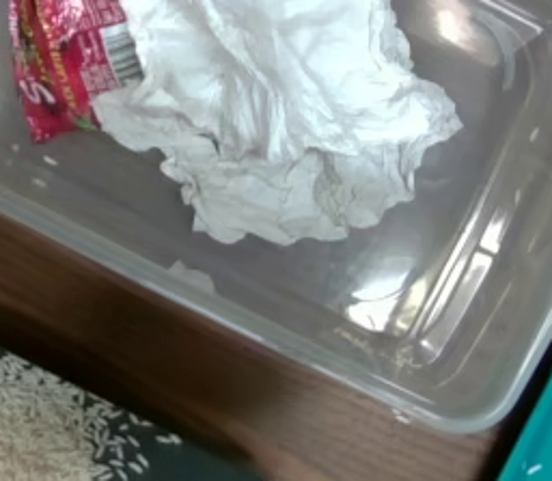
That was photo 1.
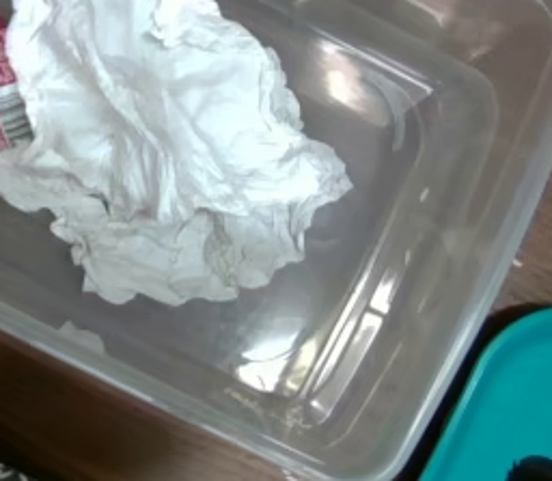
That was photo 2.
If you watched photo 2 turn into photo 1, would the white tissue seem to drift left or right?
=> right
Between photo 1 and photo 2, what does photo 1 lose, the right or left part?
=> right
